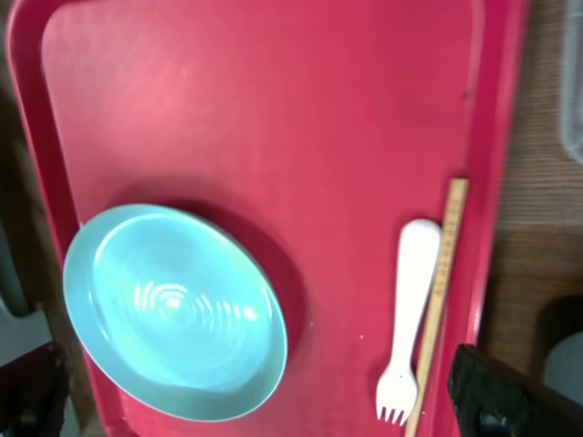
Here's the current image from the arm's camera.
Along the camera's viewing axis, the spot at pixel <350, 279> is 26.3 cm out.
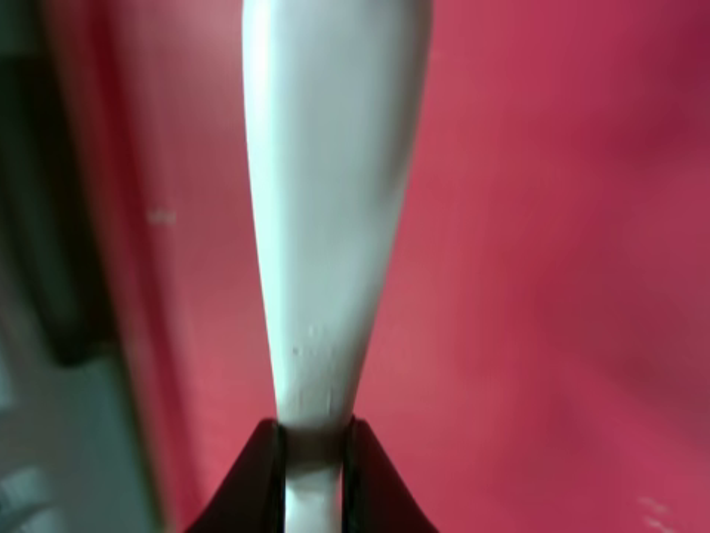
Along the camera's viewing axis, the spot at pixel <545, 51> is 11.1 cm out.
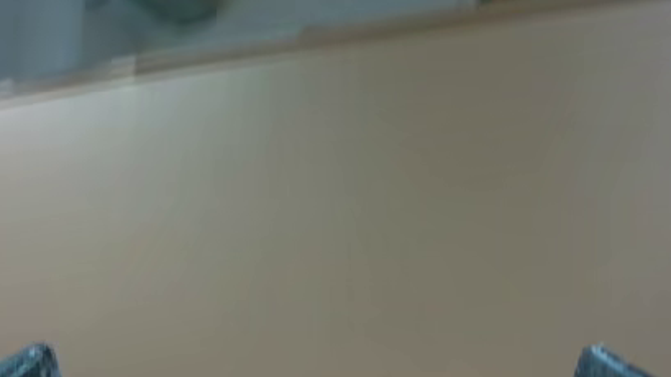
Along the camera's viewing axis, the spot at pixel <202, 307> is 73.3 cm out.
